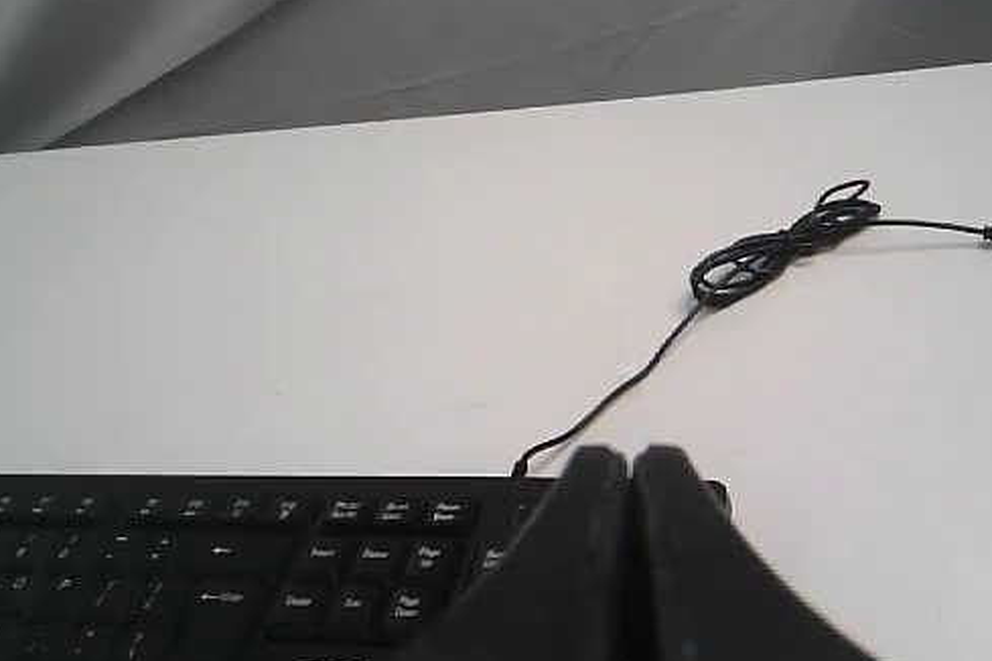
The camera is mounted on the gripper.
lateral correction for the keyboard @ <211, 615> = left
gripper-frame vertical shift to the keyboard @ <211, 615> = down 14 centimeters
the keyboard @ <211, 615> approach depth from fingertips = 17 centimeters
